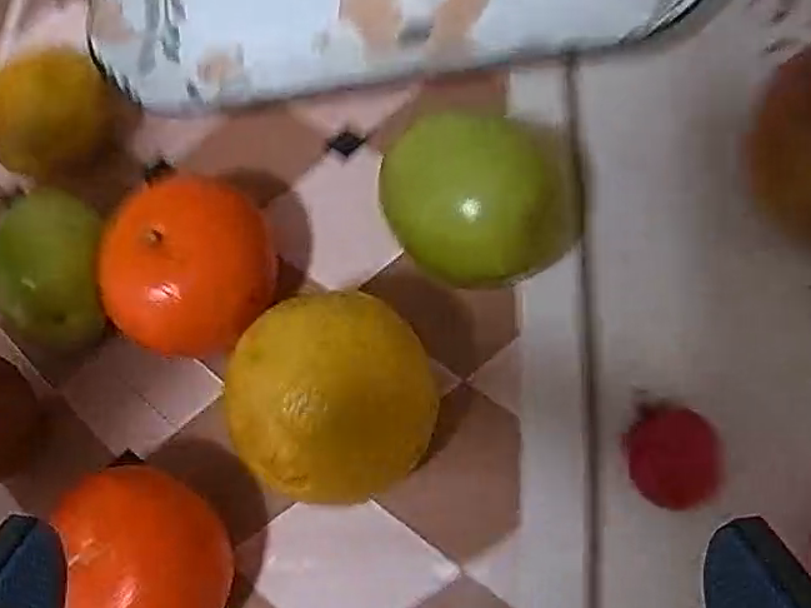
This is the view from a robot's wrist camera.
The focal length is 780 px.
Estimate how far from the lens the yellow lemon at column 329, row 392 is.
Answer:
Approx. 8.3 inches.
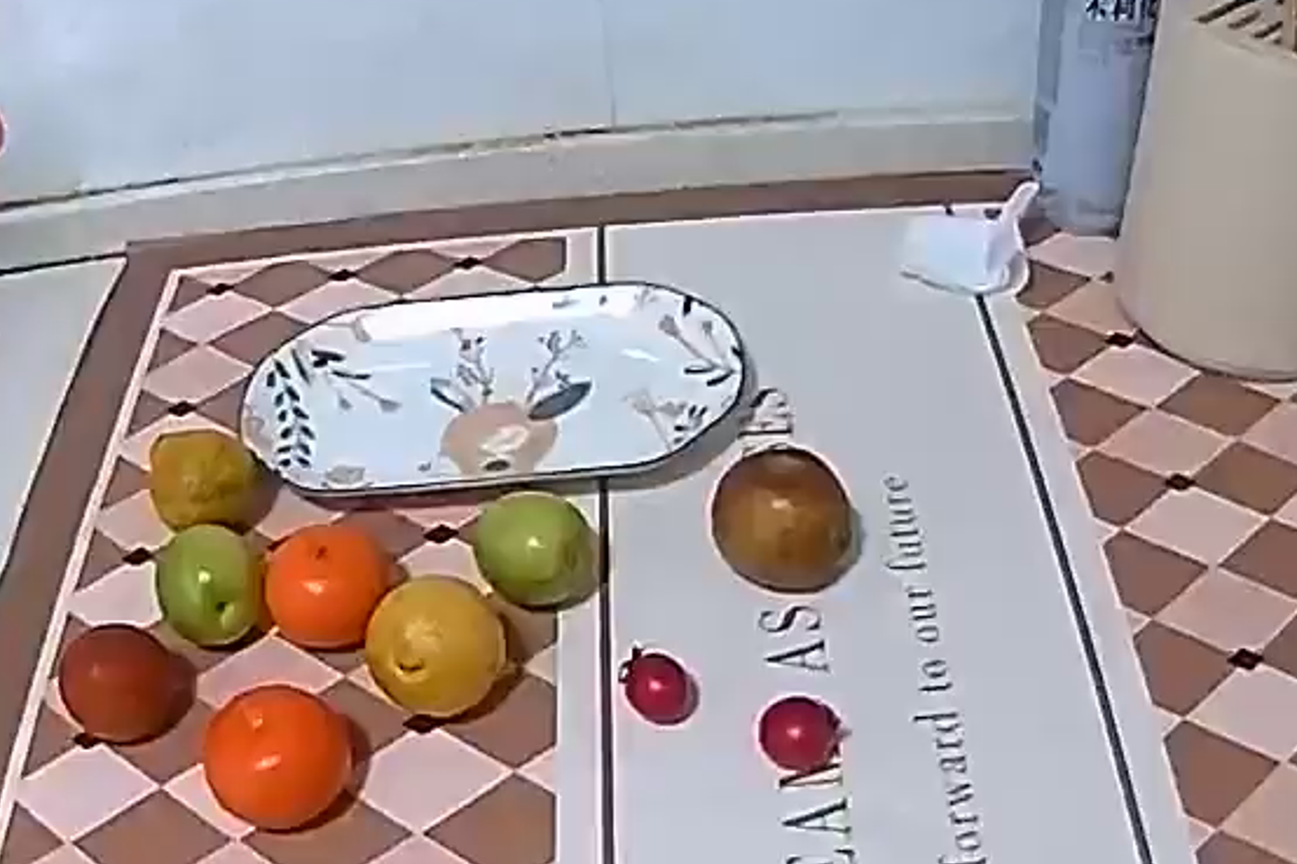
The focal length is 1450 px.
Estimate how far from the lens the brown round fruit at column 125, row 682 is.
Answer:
Approx. 25.8 inches.
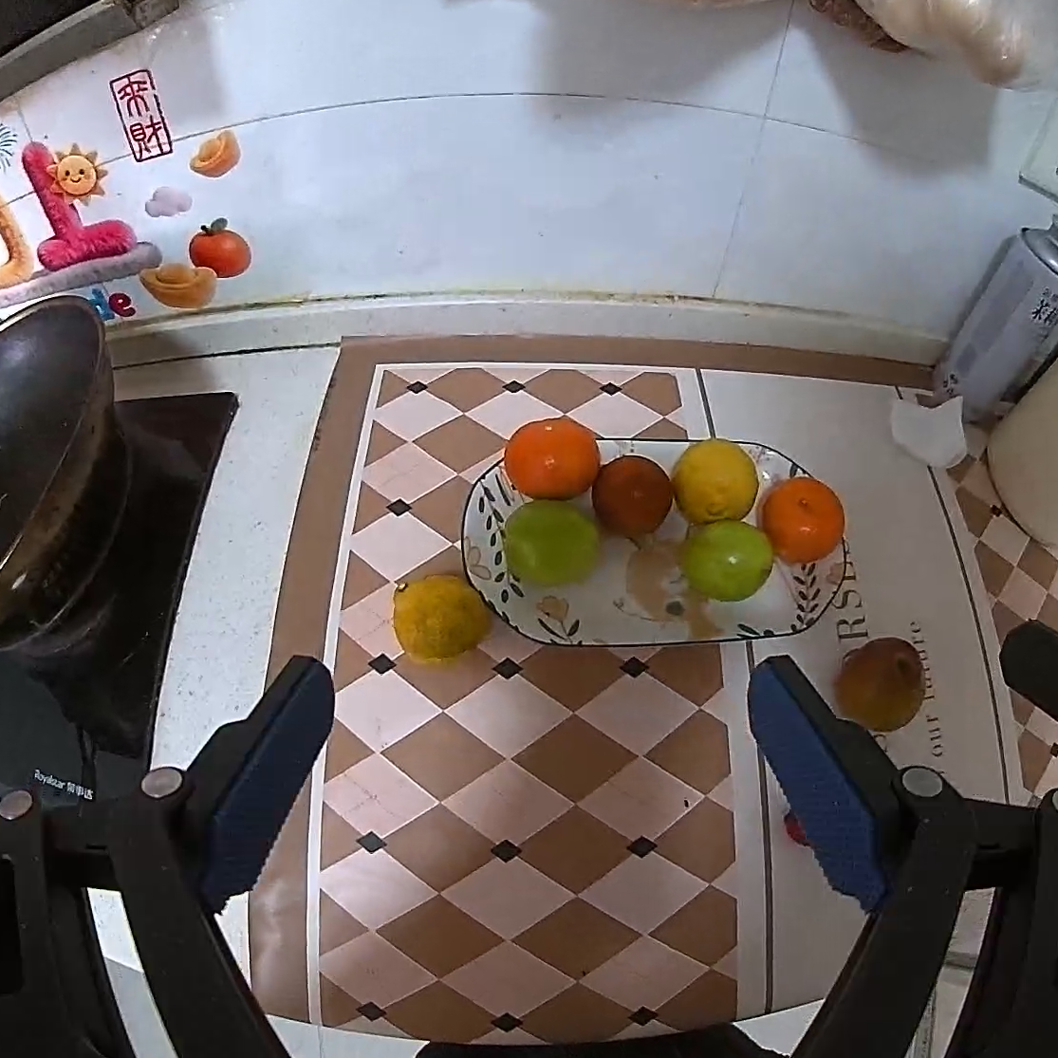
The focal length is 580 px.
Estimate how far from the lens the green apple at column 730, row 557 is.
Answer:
Approx. 14.1 inches.
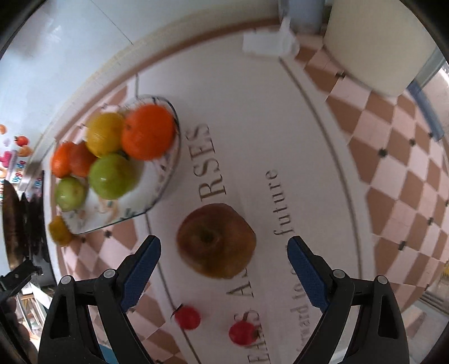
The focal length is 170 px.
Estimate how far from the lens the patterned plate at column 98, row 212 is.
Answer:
Approx. 8.2 inches.
